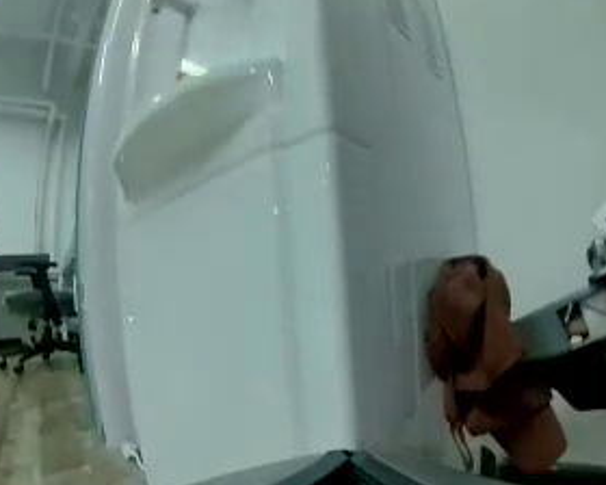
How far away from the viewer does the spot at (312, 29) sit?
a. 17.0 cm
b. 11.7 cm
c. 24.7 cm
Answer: a. 17.0 cm
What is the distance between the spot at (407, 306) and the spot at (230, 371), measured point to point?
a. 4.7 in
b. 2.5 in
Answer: a. 4.7 in
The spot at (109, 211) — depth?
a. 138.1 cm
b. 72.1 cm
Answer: b. 72.1 cm
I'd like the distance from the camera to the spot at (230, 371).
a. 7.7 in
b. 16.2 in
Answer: a. 7.7 in
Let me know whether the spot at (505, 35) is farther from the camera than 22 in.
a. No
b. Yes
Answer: a. No
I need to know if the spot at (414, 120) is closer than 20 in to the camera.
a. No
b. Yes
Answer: b. Yes
